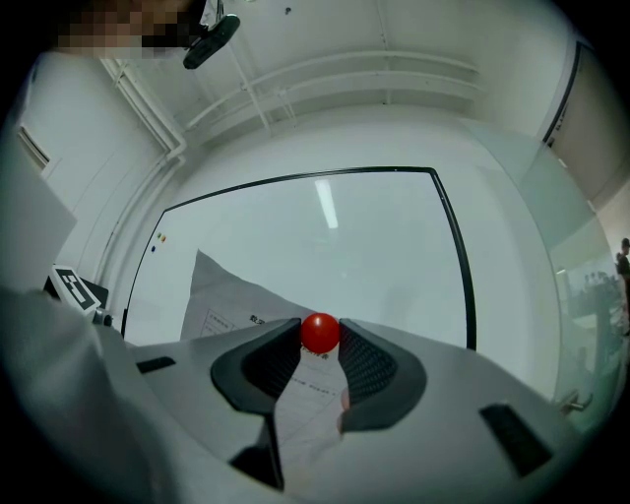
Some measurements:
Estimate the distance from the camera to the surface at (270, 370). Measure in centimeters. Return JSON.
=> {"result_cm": 6.5}
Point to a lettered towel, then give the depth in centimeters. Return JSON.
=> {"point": null, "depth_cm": null}
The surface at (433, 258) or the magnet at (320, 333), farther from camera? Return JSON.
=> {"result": "surface at (433, 258)"}
